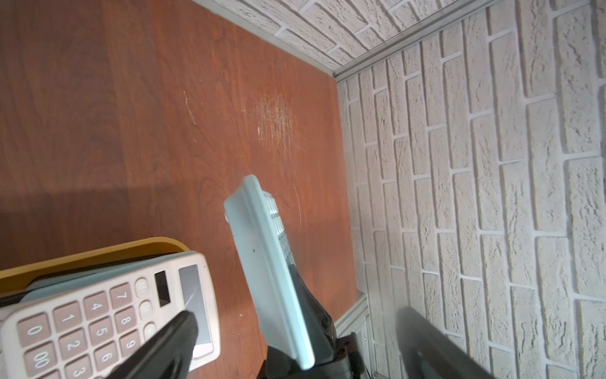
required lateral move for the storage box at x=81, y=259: Left
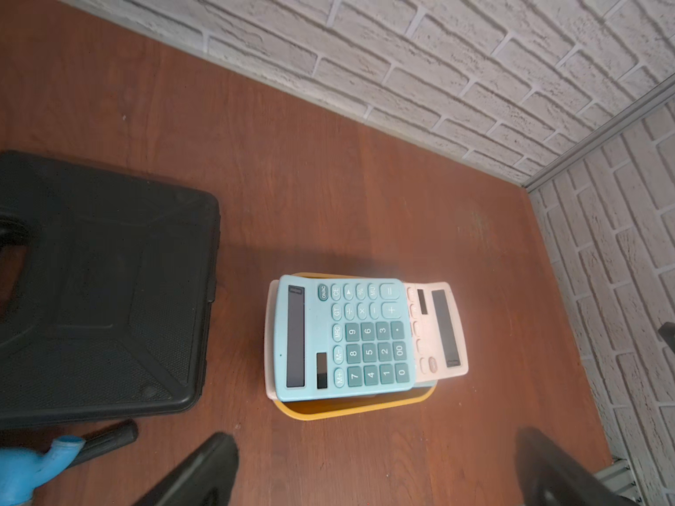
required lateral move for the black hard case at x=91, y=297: Left
